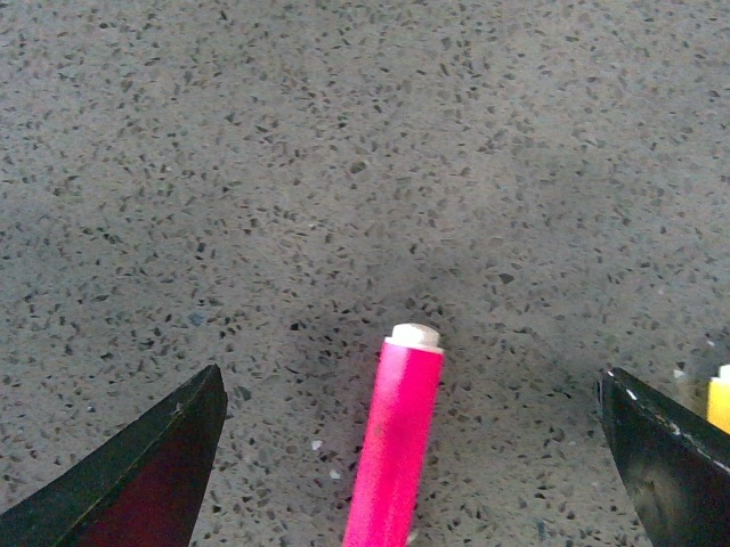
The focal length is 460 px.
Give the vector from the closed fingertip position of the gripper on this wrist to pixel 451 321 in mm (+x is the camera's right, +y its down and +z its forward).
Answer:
(15, -11, 22)

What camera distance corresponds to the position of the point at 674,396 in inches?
4.72

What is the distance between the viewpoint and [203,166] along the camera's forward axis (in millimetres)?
126

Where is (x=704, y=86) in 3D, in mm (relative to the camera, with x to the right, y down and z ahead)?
(98, -56, 130)

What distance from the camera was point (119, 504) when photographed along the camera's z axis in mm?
64

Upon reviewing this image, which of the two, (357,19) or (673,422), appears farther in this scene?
(357,19)

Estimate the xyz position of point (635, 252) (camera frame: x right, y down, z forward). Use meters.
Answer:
(0.075, -0.007, 0.125)

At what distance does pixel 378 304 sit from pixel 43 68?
118mm

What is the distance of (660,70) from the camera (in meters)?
0.131

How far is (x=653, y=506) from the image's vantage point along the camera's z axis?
8.2 centimetres

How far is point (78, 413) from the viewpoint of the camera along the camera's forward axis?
0.119 meters

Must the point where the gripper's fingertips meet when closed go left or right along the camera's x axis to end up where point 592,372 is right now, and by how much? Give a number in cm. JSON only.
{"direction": "right", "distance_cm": 5.3}

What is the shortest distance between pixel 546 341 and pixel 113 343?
116 millimetres

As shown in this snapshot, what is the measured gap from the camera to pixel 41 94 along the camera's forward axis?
12.9cm

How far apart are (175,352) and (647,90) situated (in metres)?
0.152

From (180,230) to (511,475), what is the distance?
10.9 cm

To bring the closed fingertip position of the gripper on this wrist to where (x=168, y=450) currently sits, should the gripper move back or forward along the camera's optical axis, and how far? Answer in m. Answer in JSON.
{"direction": "back", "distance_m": 0.024}

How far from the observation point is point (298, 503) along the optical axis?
0.384ft

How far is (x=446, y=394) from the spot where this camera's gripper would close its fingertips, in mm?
25

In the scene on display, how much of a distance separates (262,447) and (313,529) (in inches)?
0.97

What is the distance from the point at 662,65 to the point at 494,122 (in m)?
0.053

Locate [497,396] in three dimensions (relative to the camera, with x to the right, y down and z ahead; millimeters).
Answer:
(35, 31, 120)

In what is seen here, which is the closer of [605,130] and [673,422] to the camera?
[673,422]

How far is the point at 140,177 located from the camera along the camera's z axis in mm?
126
